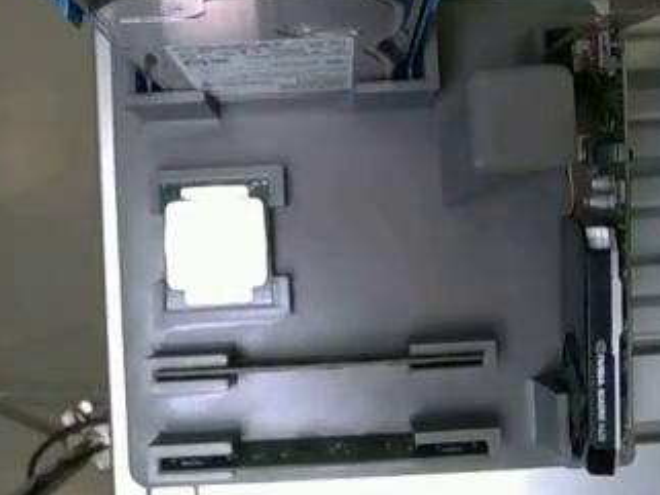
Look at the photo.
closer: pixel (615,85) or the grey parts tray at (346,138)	Pixel (615,85)
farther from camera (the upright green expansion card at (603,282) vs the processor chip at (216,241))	The processor chip
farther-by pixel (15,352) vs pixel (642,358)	34.1 inches
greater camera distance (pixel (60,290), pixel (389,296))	Pixel (60,290)
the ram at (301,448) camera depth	13.6 inches
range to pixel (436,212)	14.0 inches
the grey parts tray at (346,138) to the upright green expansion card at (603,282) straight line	5.2 inches
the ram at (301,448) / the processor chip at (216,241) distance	3.7 inches
